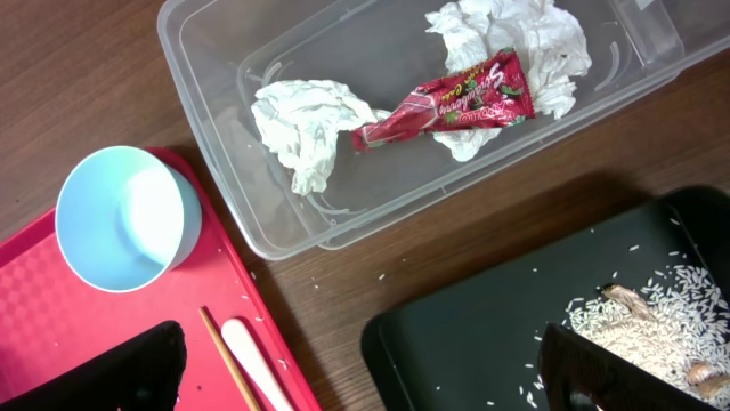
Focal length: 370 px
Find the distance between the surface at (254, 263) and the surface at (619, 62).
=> about 340 millimetres
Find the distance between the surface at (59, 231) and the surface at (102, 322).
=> about 100 millimetres
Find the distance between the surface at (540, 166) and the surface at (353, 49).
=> about 183 millimetres
